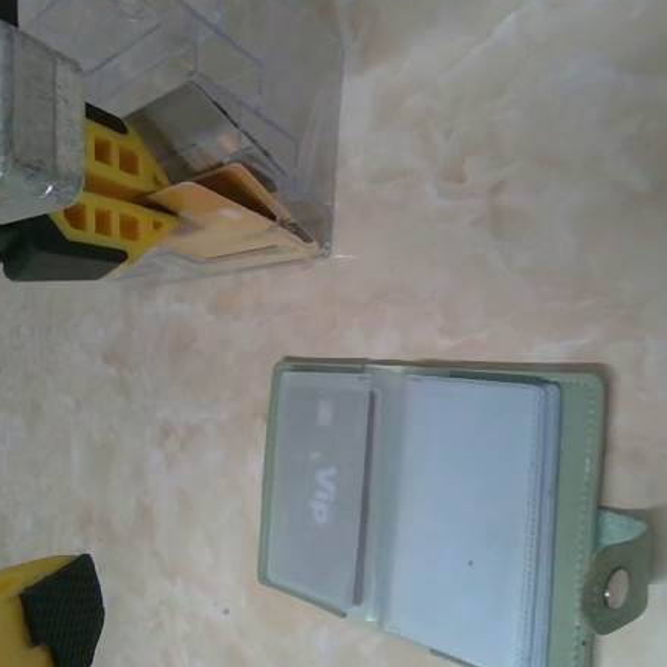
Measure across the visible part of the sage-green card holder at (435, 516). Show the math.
Physical span ≈ 10.4 cm
Edges: (449, 659), (466, 364)
Span in the image = √((466 − 449)² + (659 − 364)²) = 295 px
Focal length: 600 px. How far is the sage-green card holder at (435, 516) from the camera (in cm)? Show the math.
Depth = focal length × physical span / span in the image = 600 × 10.4 / 295 = 21.2 cm
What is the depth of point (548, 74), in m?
0.211
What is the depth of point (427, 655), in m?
0.224
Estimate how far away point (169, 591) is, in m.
0.338
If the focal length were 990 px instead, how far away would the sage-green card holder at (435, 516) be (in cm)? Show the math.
Depth = focal length × physical span / span in the image = 990 × 10.4 / 295 = 34.9 cm
